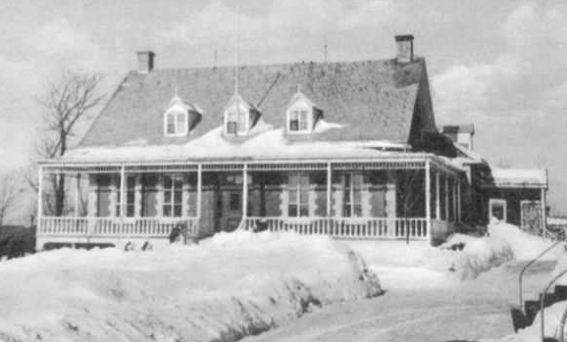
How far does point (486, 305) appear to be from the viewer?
16015 mm

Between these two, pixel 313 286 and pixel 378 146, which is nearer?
pixel 313 286

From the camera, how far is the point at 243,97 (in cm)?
3680

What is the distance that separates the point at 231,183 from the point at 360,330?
72.1 feet

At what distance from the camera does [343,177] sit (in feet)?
106

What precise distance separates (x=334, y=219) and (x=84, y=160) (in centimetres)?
1044

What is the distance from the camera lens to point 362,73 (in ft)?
119

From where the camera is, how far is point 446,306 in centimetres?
1584

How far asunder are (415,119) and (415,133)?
662 millimetres

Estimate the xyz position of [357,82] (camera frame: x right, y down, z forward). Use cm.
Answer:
(324, -386, 3579)

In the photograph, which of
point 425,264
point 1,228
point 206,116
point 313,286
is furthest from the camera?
point 1,228

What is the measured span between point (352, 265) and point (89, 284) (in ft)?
26.9

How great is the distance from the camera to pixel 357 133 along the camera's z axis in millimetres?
33034

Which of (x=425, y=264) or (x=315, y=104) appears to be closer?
(x=425, y=264)

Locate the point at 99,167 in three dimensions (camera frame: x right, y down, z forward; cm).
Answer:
(-749, -16, 3342)

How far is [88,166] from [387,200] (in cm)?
1202

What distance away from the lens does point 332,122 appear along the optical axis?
3410cm

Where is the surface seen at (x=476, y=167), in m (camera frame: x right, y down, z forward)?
(9.14, -0.19, 38.82)

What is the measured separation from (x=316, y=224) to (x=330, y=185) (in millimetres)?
2727

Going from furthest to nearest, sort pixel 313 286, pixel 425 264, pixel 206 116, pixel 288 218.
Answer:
pixel 206 116 > pixel 288 218 > pixel 425 264 > pixel 313 286

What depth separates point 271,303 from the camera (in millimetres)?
13692

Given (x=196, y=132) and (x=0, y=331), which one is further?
(x=196, y=132)

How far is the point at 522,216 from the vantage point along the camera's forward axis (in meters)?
38.7
